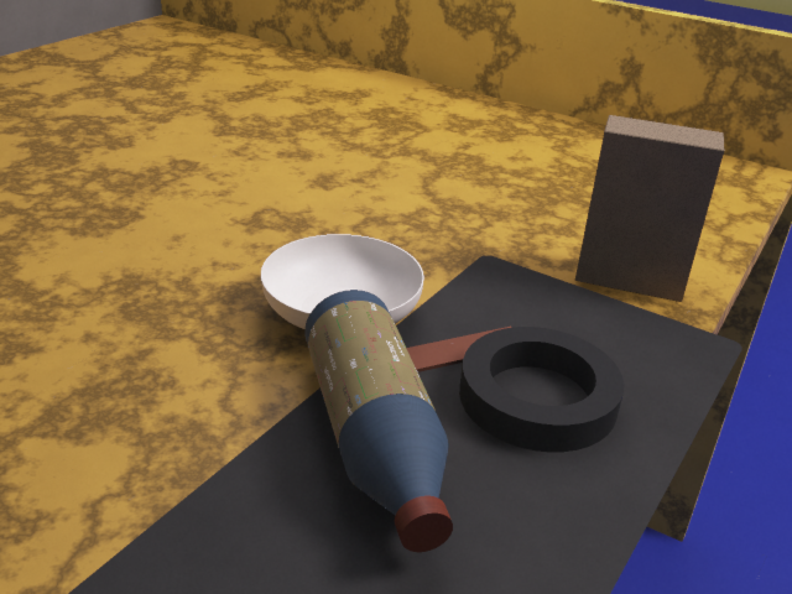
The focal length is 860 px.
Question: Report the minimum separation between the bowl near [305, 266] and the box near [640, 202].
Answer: 15 centimeters

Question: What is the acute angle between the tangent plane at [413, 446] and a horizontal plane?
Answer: 27°

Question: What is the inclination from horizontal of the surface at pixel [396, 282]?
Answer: 38°

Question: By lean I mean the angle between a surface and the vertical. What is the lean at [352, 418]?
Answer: 38°

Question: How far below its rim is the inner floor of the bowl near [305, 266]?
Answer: 3 centimeters

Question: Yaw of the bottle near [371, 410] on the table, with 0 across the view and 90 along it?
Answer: 75°

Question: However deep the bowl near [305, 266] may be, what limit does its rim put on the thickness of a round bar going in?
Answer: 13 centimeters

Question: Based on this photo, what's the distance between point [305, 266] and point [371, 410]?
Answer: 25 centimeters

